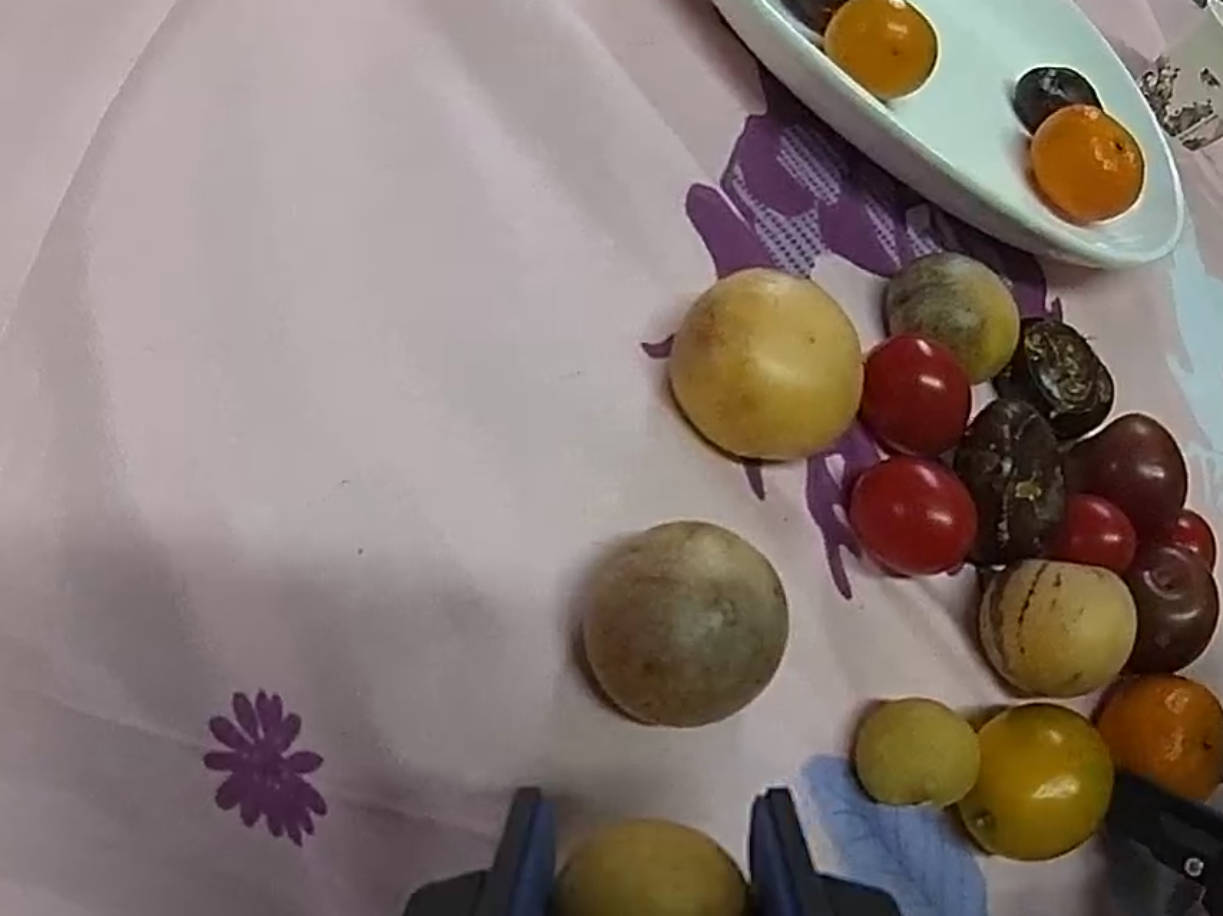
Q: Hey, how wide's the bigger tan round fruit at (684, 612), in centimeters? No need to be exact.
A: Approximately 4 cm.
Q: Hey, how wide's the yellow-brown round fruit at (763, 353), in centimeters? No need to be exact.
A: Approximately 4 cm.
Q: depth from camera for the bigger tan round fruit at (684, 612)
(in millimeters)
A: 161 mm or so.
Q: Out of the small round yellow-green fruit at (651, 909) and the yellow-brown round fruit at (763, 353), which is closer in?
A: The small round yellow-green fruit is nearer.
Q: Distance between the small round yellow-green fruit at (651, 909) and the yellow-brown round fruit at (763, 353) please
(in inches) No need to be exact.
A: They're about 5 in apart.
